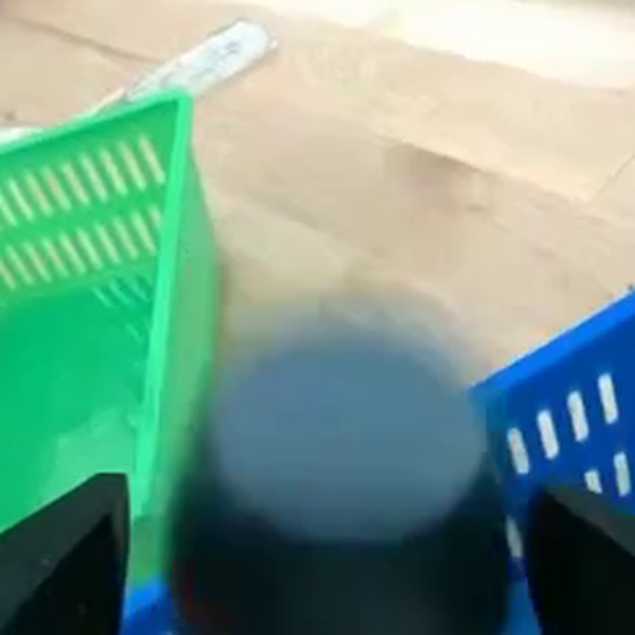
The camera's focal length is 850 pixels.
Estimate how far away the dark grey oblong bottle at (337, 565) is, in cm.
11.2
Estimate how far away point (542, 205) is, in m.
0.263
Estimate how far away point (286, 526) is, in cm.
10.3
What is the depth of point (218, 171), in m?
0.336
